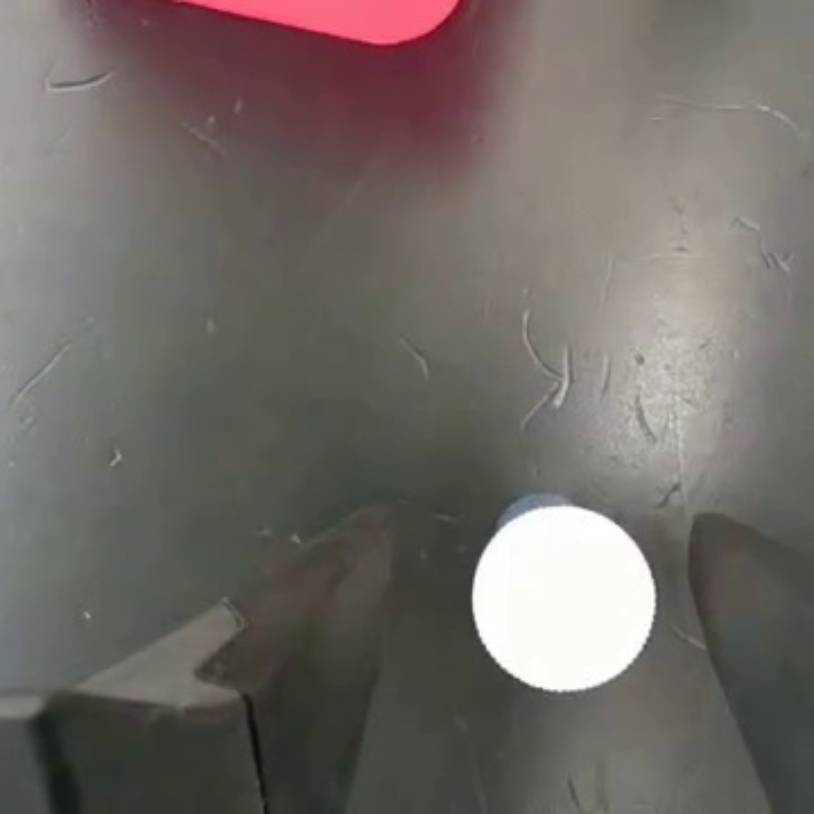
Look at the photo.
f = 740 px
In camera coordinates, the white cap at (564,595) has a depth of 4 in.
